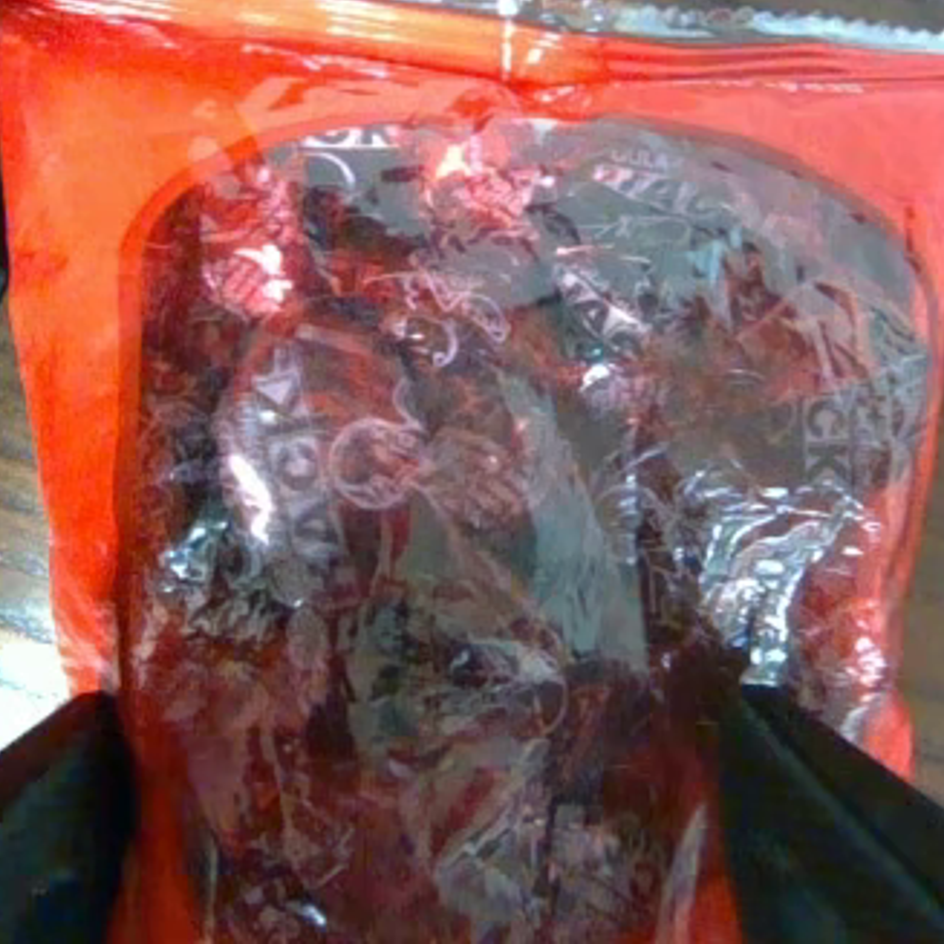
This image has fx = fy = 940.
How far away along the pointing direction is the candy bag at (x=486, y=249) from the gripper fingertips, in cm? Answer in a sentence.
For the fingertips to be even with the candy bag at (x=486, y=249), the arm must advance 1.2 centimeters.
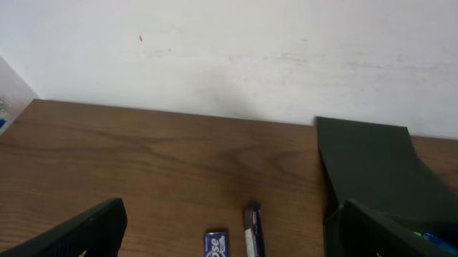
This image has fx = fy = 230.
How far away along the pointing direction is the dark blue mint box at (x=215, y=239) from the gripper fingertips, in cm? Answer in a sentence.
For the fingertips to be even with the dark blue mint box at (x=215, y=239), the arm must advance 17.8 centimeters.
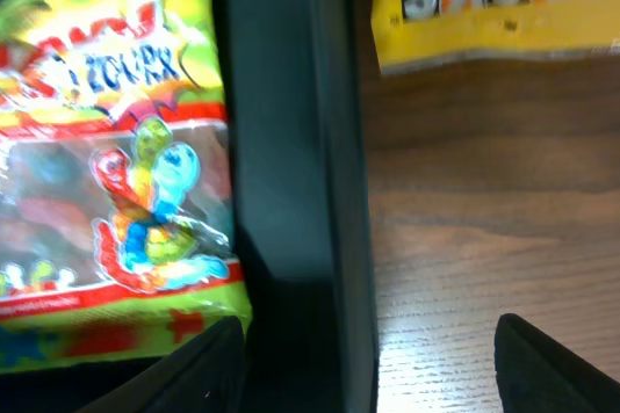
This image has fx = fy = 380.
How far away along the pointing direction is the candy bag at (x=431, y=33) from the gripper fingertips, in cm? Answer in a sentence.
For the fingertips to be even with the candy bag at (x=431, y=33), the arm must advance 8.7 centimeters.
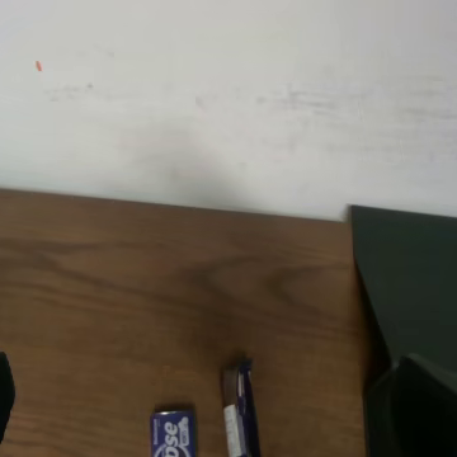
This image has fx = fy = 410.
How far away along the pointing direction is the dark blue mint box at (x=172, y=423) from the gripper fingertips, in cm? Answer in a sentence.
For the fingertips to be even with the dark blue mint box at (x=172, y=423), the arm must advance 18.0 centimeters.
